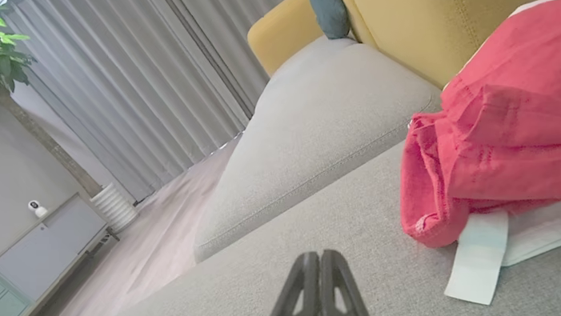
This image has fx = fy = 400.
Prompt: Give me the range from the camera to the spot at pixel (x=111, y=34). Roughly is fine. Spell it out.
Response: Thirteen feet

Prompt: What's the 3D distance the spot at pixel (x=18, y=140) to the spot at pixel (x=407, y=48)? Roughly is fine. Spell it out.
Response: Twelve feet

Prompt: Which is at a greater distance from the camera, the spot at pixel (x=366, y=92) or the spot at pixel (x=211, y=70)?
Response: The spot at pixel (x=211, y=70)

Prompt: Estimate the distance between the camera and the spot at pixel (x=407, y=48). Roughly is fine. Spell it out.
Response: Three feet

